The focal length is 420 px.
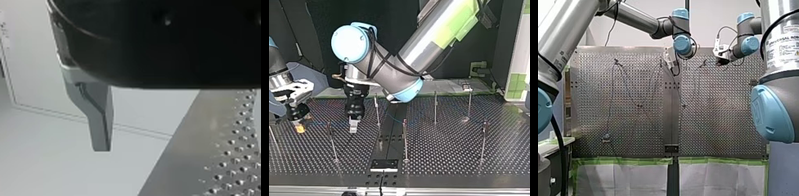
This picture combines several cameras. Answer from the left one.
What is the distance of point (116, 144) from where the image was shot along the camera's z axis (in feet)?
5.125

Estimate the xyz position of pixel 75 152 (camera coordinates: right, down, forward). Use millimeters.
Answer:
(-197, 195, 1522)

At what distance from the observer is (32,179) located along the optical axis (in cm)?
140.2

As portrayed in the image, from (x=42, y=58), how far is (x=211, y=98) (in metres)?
1.180

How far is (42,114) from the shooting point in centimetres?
174.5

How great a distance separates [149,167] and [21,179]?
42.7 centimetres

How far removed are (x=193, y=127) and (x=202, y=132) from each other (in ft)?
0.044

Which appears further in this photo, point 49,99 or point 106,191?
point 49,99

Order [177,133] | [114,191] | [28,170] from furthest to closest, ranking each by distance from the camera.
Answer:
[28,170] → [114,191] → [177,133]

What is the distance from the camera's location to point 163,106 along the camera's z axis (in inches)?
59.21

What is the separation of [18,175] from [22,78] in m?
0.433

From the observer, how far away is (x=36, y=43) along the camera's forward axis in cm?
157.9

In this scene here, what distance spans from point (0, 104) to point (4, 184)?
1.689ft

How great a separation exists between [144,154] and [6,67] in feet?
2.161

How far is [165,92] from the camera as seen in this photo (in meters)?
1.474

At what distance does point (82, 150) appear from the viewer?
1.532 meters

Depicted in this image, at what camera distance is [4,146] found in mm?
1565

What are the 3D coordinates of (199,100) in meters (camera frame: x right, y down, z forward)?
(0.084, 0.003, 0.513)

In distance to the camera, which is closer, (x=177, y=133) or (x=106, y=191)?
(x=177, y=133)

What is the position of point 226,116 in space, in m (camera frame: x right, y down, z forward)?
(0.111, 0.021, 0.479)

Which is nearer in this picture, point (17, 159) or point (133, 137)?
point (17, 159)

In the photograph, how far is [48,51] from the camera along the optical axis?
1.577 m

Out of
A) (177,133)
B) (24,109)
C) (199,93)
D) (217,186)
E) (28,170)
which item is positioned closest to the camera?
(217,186)
